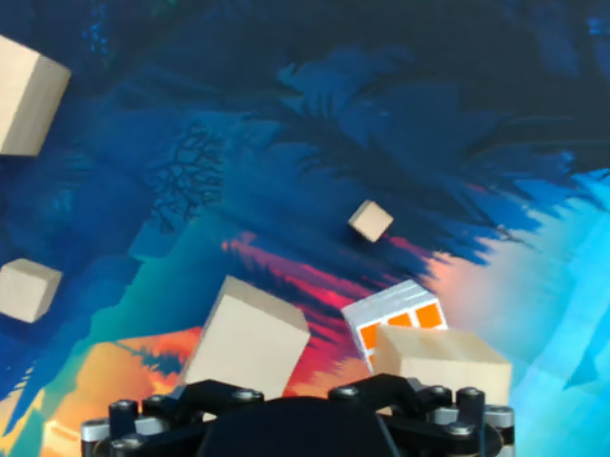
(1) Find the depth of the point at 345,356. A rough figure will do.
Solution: 42 cm
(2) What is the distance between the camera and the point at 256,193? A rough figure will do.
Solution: 40 cm
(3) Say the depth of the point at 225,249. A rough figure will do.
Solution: 40 cm
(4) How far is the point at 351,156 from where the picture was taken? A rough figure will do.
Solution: 40 cm
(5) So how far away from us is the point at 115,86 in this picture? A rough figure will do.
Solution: 38 cm
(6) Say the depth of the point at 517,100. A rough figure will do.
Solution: 41 cm
